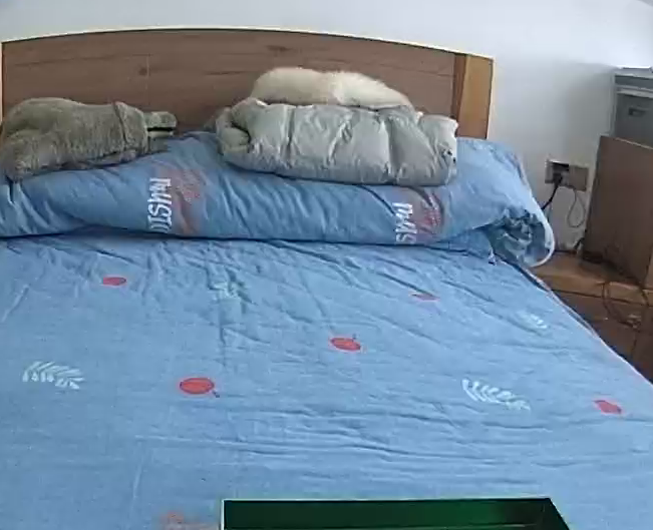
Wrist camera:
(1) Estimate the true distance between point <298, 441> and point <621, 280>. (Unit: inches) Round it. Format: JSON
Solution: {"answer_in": 60}
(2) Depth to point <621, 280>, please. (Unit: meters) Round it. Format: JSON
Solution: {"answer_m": 1.78}
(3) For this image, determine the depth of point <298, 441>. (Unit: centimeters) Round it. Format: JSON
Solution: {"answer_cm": 61}
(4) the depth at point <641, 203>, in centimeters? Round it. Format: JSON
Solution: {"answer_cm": 178}
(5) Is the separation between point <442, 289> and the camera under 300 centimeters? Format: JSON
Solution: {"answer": true}
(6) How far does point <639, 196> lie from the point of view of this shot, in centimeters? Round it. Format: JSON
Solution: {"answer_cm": 179}
